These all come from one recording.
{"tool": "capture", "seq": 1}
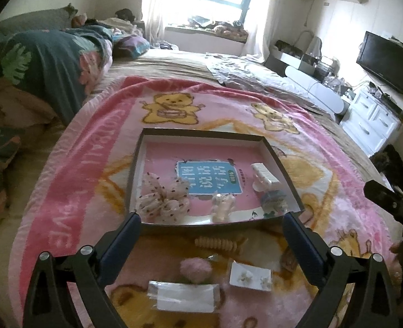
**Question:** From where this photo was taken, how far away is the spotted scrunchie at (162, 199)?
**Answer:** 261 millimeters

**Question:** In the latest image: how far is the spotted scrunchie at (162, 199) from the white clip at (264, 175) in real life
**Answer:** 193 millimeters

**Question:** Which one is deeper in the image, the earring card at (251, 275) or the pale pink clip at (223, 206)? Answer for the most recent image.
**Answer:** the pale pink clip

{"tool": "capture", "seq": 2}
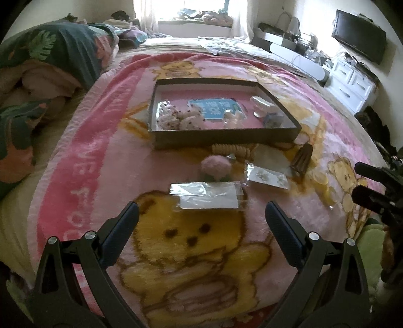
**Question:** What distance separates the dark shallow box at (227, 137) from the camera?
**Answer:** 253 millimeters

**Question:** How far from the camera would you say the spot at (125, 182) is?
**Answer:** 204 millimeters

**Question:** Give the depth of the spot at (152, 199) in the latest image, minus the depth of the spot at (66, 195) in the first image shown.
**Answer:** -61 millimeters

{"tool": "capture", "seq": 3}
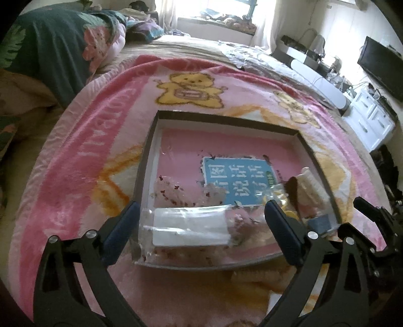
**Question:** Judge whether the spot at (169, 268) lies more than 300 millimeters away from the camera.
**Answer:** no

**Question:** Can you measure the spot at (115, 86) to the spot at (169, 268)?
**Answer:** 416 millimeters

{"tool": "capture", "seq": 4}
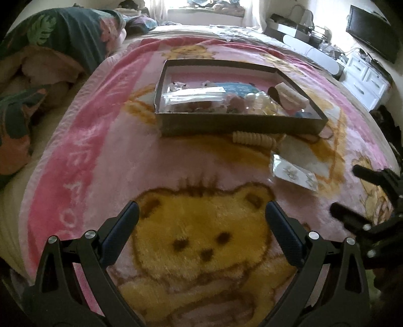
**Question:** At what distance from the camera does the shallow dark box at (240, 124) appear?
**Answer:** 201 millimeters

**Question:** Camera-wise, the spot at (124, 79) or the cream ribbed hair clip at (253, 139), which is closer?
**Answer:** the cream ribbed hair clip at (253, 139)

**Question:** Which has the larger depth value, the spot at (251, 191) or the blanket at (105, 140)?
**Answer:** the blanket at (105, 140)

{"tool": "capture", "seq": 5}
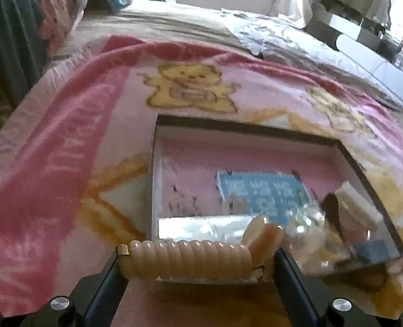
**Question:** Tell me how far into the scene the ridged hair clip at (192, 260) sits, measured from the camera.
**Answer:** 104 millimeters

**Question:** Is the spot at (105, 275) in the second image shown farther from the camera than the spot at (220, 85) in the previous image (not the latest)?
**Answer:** no

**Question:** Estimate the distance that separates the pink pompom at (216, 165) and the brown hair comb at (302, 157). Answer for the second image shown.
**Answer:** 186 millimeters

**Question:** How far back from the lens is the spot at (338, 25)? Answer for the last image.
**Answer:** 2028 millimeters

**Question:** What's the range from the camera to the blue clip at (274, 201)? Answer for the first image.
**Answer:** 298 millimeters

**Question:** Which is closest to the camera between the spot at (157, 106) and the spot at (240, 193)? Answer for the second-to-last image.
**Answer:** the spot at (240, 193)

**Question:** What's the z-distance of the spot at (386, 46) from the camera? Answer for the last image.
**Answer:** 1759 millimeters

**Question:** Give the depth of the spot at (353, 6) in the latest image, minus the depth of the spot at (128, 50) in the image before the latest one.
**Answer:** 1858 millimeters

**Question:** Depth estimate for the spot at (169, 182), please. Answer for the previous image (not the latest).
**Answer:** 164 millimeters

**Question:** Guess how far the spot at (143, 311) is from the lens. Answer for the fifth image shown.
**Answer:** 182 millimeters

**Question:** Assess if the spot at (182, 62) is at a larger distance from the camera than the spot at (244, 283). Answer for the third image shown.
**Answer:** yes

